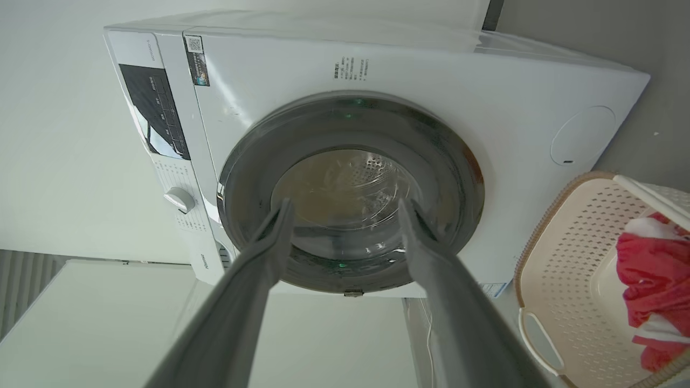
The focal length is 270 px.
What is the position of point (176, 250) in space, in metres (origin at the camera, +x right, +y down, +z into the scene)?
(-0.955, 0.339, 1.522)

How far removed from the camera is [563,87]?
38.9 cm

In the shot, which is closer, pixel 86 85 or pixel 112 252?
pixel 86 85

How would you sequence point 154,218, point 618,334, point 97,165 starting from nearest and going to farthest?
point 618,334 → point 97,165 → point 154,218

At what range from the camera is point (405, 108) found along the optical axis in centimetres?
36.3

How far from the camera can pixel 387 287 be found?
0.641 metres

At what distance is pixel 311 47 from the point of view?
0.352 m

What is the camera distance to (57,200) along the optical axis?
1.327 metres

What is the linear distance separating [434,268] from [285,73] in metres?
0.364

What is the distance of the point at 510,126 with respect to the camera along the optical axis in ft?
1.400

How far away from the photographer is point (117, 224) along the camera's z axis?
142.7cm

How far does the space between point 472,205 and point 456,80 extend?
0.709 ft

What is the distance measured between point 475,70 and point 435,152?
0.416 ft

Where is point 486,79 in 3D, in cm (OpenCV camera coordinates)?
(20.9, -16.2, 38.1)

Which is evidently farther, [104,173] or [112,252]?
[112,252]

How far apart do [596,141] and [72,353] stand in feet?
6.826

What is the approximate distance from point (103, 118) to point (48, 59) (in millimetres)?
260

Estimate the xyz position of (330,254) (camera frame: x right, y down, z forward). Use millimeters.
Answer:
(-29, 149, 631)

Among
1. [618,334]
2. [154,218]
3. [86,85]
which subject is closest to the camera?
[618,334]

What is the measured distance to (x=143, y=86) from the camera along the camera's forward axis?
0.388 m

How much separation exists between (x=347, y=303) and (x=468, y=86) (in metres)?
1.305

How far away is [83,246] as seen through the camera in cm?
153.8

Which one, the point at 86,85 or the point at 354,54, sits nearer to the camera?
the point at 354,54
